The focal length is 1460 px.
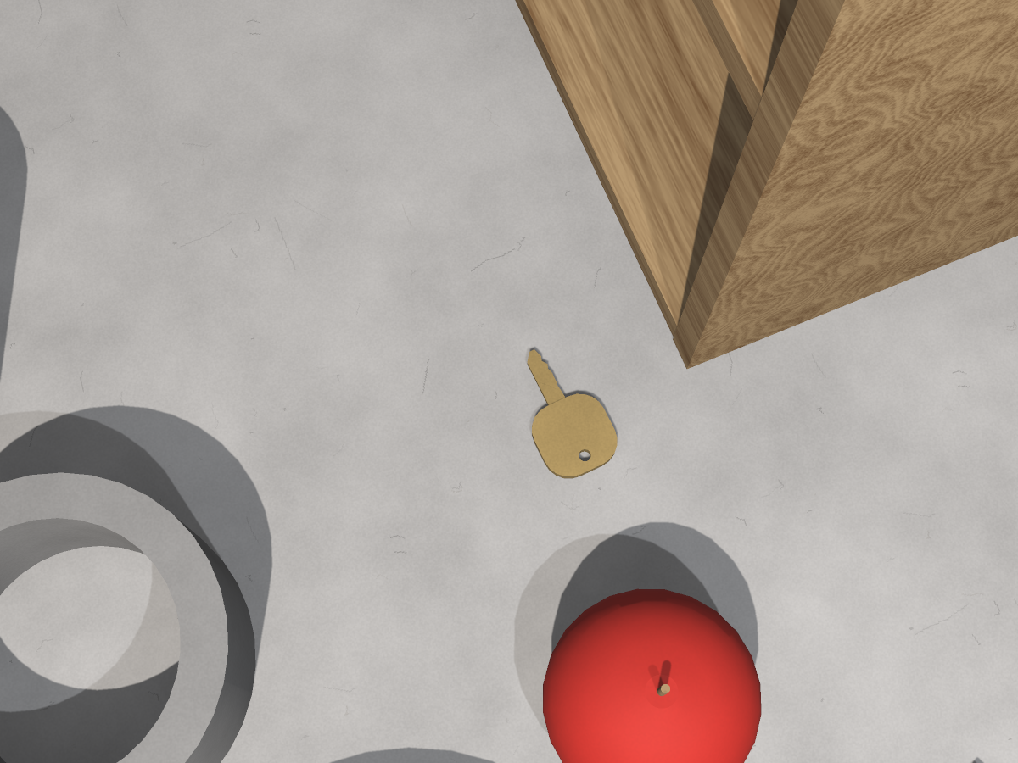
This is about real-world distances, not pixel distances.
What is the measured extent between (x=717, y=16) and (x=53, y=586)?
278 millimetres

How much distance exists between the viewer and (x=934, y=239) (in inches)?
17.96

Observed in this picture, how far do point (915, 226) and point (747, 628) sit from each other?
0.14 m

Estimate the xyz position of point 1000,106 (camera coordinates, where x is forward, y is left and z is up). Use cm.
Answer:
(35.7, -12.0, 6.7)

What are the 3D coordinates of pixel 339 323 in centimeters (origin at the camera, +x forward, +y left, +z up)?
(49.0, 5.7, 2.0)

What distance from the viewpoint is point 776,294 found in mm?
441

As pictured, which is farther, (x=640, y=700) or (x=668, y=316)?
(x=668, y=316)

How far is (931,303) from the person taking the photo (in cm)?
49.2

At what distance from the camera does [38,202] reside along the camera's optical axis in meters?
0.50

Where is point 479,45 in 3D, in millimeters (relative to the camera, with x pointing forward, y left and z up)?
(519, 10, 120)

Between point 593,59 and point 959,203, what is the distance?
0.14 m

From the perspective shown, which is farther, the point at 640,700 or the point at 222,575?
the point at 222,575

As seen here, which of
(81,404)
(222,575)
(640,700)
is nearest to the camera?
(640,700)

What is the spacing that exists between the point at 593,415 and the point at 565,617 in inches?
2.60

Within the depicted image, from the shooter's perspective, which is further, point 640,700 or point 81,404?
point 81,404

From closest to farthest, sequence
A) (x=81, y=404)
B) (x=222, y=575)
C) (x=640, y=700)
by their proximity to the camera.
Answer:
(x=640, y=700)
(x=222, y=575)
(x=81, y=404)

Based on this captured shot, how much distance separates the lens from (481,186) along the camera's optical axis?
50.4cm

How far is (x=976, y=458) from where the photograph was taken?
0.48 meters

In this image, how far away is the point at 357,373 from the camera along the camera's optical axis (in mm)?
485

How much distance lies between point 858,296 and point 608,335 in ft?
0.28

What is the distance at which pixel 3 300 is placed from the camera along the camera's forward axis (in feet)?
1.61

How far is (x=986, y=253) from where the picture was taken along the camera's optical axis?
0.50 m

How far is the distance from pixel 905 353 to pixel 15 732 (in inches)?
12.24
